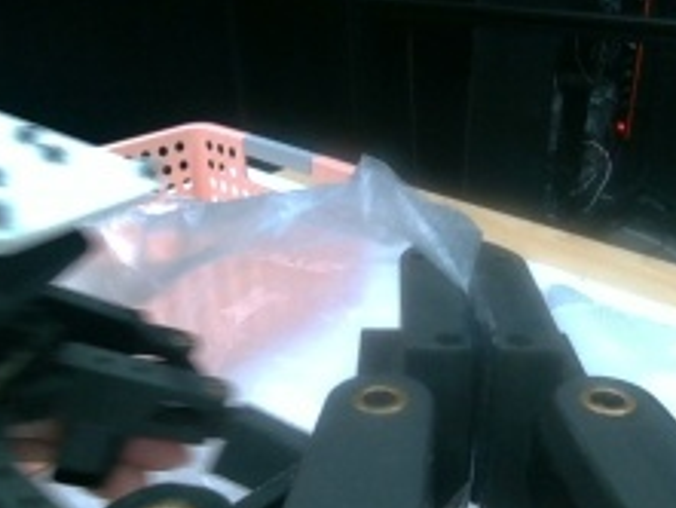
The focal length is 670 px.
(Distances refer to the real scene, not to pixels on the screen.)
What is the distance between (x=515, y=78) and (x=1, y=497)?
1520 millimetres

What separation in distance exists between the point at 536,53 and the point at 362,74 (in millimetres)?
418

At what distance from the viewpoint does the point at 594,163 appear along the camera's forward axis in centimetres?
188.3

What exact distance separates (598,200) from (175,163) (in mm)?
1624

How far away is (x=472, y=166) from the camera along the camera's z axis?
1499 millimetres

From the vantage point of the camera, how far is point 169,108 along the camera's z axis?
1390 mm

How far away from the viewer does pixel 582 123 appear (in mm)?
1875

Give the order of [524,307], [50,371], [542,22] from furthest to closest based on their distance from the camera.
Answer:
[542,22]
[50,371]
[524,307]

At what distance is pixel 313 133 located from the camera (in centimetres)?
162.6

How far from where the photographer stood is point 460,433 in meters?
0.082

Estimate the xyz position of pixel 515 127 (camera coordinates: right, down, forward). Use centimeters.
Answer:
(42.9, -30.5, 157.4)

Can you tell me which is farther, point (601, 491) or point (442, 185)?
point (442, 185)

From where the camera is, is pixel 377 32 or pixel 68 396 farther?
pixel 377 32

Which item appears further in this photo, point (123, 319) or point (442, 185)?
point (442, 185)

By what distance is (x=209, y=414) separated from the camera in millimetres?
192

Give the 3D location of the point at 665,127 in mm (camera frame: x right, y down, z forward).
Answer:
(924, -359, 1800)

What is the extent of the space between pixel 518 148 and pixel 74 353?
154.0 cm

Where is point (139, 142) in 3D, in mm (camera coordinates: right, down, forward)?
(-150, -85, 528)

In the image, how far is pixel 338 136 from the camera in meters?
1.581

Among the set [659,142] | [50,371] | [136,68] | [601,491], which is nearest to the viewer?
[601,491]

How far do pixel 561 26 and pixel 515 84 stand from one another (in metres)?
0.398

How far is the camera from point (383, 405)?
0.238 ft

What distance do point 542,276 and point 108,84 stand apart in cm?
104.2
